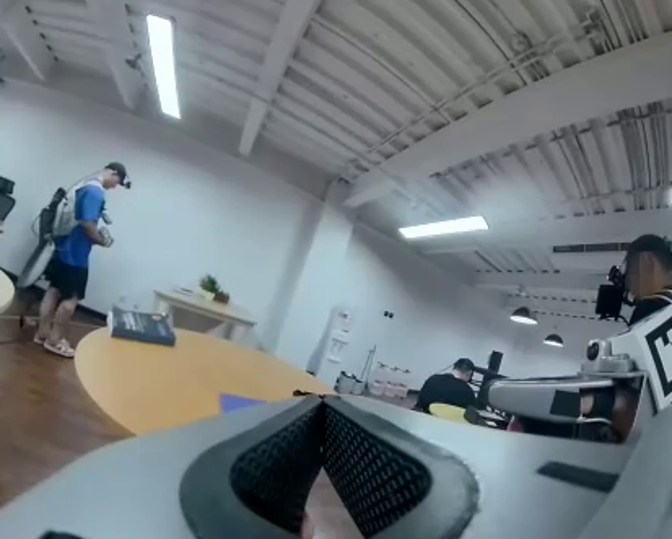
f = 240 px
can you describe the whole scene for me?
it's a big room with white walls, a white beamed ceiling and long bright lights, seen from behind a pair of gripper fingers. a wooden table with a thick book on it is just ahead, and a person in a blue shirt and dark shorts stands off to the left. someone in black is sitting further back, and another person is partly visible at the right edge.
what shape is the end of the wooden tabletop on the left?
rounded, like an oval
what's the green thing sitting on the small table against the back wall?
it's a small leafy plant.
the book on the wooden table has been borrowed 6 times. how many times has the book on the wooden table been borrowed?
it's been borrowed 6 times.
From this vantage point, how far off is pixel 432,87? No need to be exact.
6 ft
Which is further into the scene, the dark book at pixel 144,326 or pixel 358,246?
Pixel 358,246
